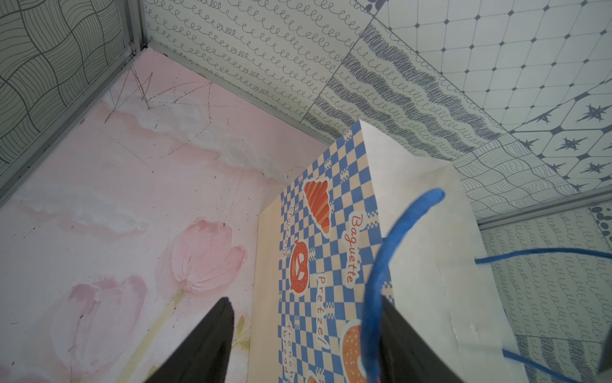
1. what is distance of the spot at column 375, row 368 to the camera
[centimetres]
8.6
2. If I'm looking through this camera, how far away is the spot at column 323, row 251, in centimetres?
21.4
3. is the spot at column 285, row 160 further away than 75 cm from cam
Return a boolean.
false
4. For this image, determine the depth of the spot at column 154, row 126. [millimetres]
382
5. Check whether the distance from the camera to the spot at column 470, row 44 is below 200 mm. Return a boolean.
false
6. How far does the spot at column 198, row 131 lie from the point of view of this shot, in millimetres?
418
